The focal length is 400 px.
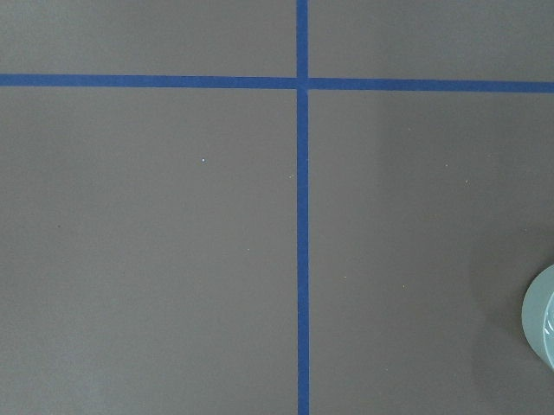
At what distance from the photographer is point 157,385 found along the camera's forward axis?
352mm

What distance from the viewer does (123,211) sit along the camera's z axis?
0.347 m

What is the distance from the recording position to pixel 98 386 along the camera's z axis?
0.349 metres

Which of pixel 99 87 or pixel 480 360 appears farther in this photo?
pixel 480 360

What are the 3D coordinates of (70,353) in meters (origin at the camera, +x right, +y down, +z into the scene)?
(-0.179, 0.125, 0.347)

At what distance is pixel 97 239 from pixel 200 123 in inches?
5.29

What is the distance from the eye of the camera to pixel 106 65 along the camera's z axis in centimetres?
34.3

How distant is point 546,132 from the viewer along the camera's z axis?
367 mm

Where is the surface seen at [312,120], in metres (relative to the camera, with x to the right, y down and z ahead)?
(0.032, -0.078, 0.354)

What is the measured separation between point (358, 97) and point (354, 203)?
94 millimetres

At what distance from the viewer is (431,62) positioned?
35.9cm

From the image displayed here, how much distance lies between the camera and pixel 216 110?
0.349 metres

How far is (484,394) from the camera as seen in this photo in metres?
0.370

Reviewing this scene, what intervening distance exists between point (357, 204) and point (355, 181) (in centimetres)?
2.1

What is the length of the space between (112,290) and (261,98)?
0.693 ft

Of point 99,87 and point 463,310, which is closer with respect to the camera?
point 99,87

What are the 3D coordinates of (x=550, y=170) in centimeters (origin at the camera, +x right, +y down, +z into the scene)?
(25.1, -3.5, 36.8)

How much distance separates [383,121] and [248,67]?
12.9cm

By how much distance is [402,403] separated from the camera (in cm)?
36.6

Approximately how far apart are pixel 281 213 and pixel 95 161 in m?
0.166
